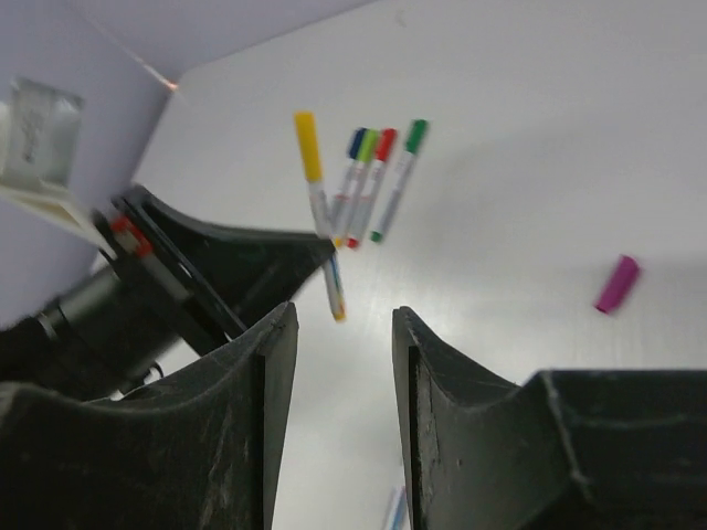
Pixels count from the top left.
> Suppose the purple pen cap at x=626, y=271 stays put and the yellow cap at x=305, y=126 is blown away from it. Would the yellow cap at x=305, y=126 drift to the right in the photo?
A) no
B) yes
A
> Plotting raw top-origin pixel (x, y) centers on a standard y-up chart, which point sits nearer the chart's bottom, the purple pen cap at x=626, y=271 or the yellow cap at x=305, y=126?
A) the yellow cap
B) the purple pen cap
A
> If y coordinates were measured upward from the bottom edge of the photo, which of the yellow cap at x=305, y=126 or the purple pen cap at x=626, y=271 would have the smaller y?
A) the purple pen cap
B) the yellow cap
A
